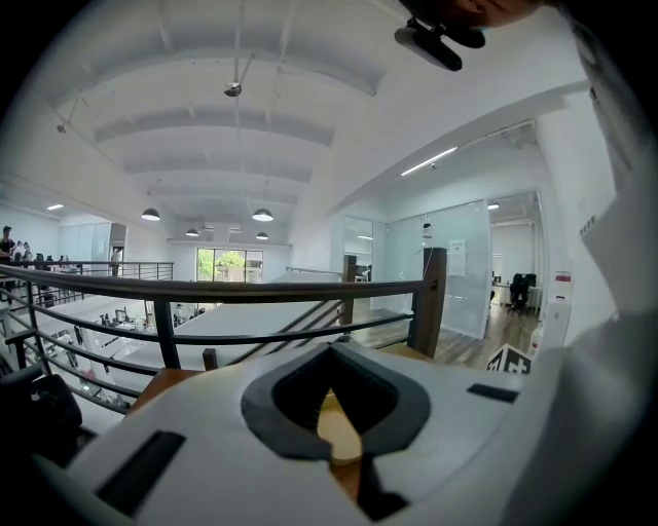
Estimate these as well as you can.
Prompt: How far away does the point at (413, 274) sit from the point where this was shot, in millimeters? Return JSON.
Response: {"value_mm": 3495}

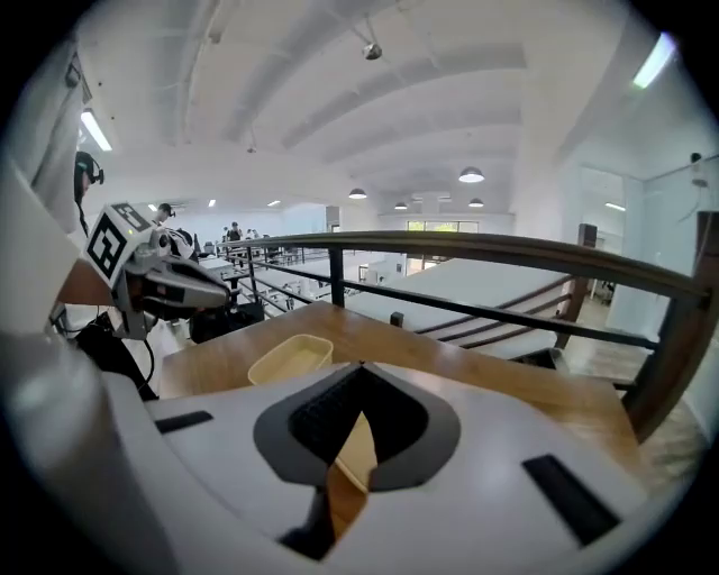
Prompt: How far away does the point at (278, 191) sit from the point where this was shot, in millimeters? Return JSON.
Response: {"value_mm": 4698}

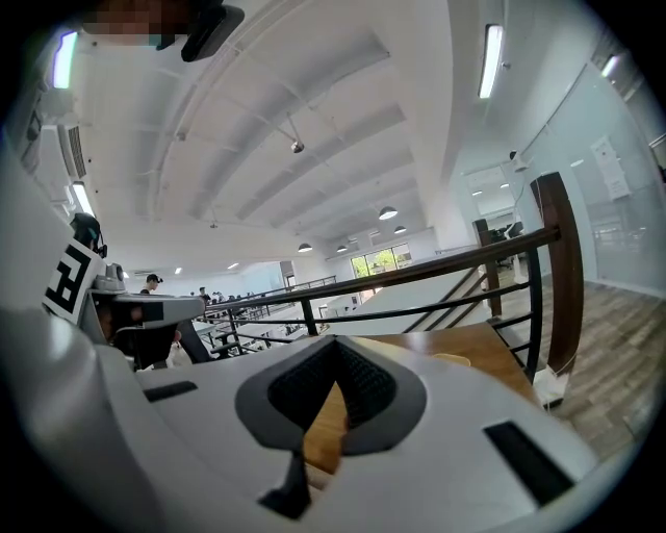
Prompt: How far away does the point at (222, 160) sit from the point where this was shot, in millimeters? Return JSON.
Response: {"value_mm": 2684}

